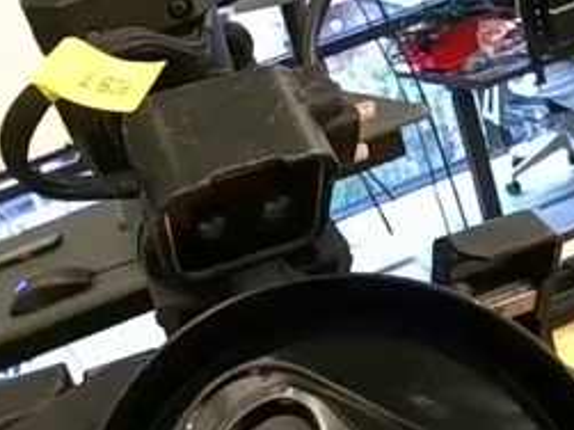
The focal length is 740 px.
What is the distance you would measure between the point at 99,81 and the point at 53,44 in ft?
0.08

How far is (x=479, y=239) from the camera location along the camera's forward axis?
0.23 meters

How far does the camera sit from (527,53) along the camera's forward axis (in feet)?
7.65

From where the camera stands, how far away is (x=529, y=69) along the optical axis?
2277 mm

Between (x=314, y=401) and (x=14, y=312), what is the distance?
1042 millimetres

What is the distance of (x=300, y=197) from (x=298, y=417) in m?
0.12

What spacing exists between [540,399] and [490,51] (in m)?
2.56

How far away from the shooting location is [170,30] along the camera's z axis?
252mm

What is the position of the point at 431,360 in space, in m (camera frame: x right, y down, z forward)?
(0.017, 0.017, 0.085)

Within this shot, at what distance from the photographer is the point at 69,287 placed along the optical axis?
1053mm

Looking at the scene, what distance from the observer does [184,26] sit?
25.4 cm

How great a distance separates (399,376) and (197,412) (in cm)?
2.3

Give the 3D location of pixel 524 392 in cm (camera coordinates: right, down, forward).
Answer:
(2.7, 2.0, 8.3)

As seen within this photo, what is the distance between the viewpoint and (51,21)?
0.24 meters

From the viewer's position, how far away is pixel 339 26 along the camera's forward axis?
3.39 m

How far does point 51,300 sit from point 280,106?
2.980ft

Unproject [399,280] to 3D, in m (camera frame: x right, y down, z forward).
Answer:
(0.013, 0.008, 0.088)

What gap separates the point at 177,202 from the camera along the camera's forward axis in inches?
7.51
